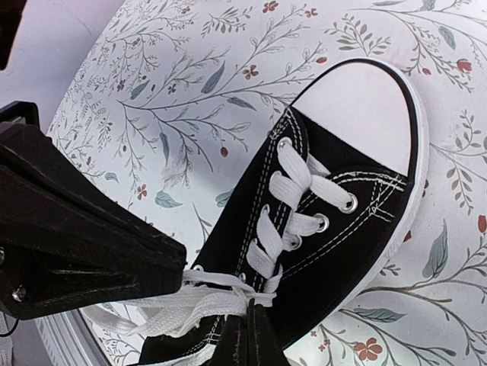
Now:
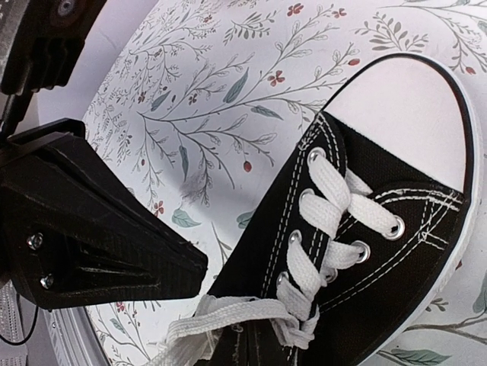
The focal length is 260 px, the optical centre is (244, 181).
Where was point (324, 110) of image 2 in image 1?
[292, 105]
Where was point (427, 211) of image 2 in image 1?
[376, 190]
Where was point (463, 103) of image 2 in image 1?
[411, 103]
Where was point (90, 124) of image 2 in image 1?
[67, 112]
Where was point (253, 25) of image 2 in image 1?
[230, 20]
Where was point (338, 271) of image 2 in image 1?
[302, 238]
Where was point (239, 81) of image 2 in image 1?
[216, 74]
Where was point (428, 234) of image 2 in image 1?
[377, 209]
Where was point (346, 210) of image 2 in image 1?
[308, 188]
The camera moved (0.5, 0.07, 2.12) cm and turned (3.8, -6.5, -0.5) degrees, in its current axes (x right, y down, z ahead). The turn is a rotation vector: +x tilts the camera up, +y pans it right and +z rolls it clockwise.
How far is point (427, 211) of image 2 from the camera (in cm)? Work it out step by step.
In image 1: (376, 190)
Lens distortion: too large to triangulate
Depth ≈ 7.5 cm
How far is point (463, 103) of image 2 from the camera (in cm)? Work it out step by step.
In image 1: (411, 103)
Lens distortion: too large to triangulate
Depth ≈ 7.3 cm
